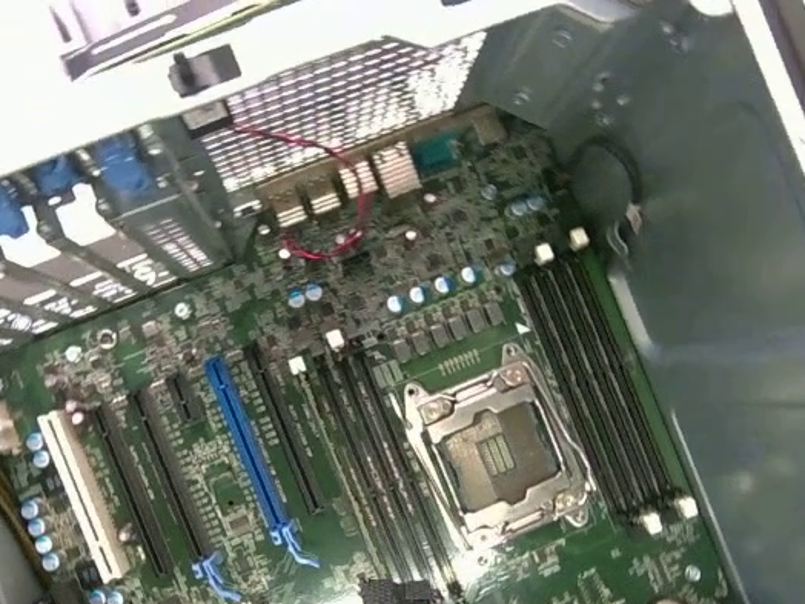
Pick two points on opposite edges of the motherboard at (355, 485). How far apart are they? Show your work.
True span ≈ 30.7 cm
Edges: (88, 597), (639, 367)
Apparent span = √((639 - 88)² + (597 - 367)²) = 597 px
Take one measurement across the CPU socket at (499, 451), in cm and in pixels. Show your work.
True span ≈ 7.6 cm
Edges: (433, 484), (561, 421)
Apparent span = √((561 - 433)² + (484 - 421)²) = 143 px
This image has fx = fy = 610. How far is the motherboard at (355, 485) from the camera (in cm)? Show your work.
Distance = focal length × true span / apparent span = 610 × 30.7 / 597 = 31.4 cm
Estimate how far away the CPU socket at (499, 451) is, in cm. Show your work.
Distance = focal length × true span / apparent span = 610 × 7.6 / 143 = 32.4 cm
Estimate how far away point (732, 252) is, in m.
0.230
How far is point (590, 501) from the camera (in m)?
0.320
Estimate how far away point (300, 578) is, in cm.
30.9
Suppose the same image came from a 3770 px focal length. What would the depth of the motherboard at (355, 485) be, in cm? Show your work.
Distance = focal length × true span / apparent span = 3770 × 30.7 / 597 = 193.9 cm
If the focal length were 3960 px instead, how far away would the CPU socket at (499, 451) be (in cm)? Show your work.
Distance = focal length × true span / apparent span = 3960 × 7.6 / 143 = 210.5 cm
